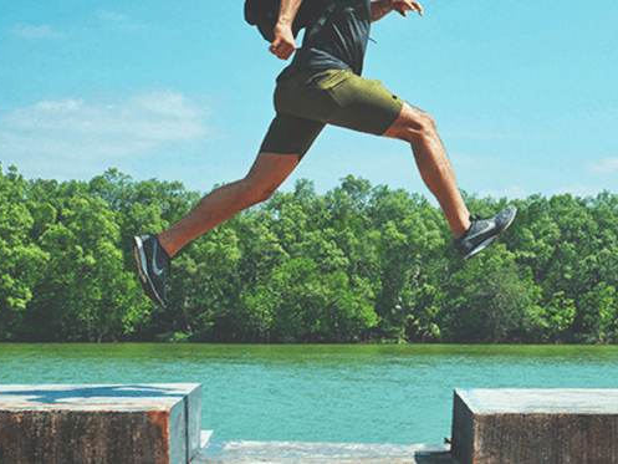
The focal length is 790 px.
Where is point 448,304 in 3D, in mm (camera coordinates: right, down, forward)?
(10952, 5671, 61461)

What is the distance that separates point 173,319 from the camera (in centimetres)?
5887

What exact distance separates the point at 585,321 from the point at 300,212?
24749 mm

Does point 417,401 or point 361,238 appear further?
point 361,238

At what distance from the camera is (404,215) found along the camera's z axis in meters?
70.2

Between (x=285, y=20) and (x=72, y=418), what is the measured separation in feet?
5.54

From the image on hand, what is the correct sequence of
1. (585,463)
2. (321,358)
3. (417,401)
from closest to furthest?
(585,463)
(417,401)
(321,358)

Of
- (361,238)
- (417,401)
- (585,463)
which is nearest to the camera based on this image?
(585,463)

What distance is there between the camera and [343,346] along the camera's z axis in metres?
56.4

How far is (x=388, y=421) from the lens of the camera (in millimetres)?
19052

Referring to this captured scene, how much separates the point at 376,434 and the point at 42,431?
49.5ft

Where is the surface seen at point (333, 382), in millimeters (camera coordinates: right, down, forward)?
(886, 5344, 27908)

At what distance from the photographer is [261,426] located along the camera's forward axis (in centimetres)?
1824

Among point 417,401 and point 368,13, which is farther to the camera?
point 417,401

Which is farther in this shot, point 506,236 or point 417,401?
point 506,236

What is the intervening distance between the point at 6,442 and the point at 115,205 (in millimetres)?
68303

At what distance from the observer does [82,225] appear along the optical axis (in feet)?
192

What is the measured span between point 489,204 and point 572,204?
25.2 ft

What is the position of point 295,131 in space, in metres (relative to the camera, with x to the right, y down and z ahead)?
(-0.06, -0.42, 3.31)

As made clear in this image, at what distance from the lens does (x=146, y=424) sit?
262 centimetres

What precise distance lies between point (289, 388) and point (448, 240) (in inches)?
1630

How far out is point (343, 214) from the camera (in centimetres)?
7068

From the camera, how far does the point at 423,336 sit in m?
61.0
